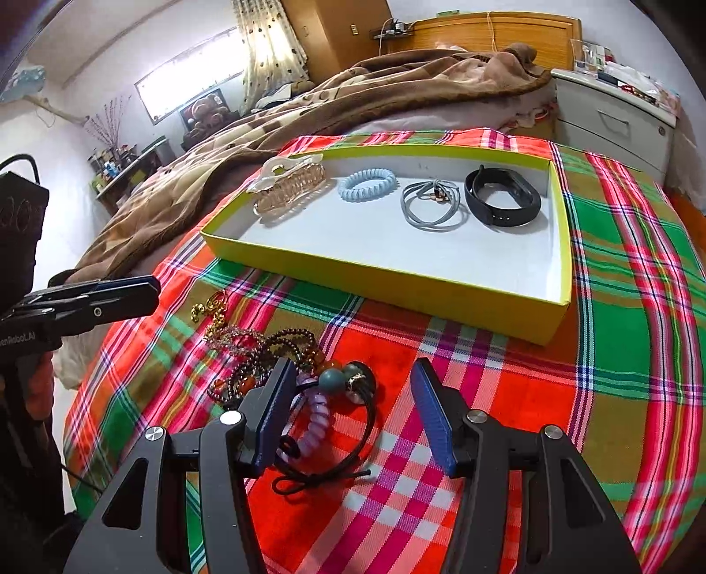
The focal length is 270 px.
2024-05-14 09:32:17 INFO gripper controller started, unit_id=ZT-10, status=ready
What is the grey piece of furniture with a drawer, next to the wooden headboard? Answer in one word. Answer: Nightstand
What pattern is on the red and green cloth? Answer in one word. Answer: Plaid
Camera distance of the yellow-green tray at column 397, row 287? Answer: 13.2 centimetres
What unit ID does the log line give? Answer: ZT-10
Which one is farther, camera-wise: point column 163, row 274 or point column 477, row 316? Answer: Point column 163, row 274
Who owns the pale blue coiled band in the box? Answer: I can't tell from the photo who owns it.
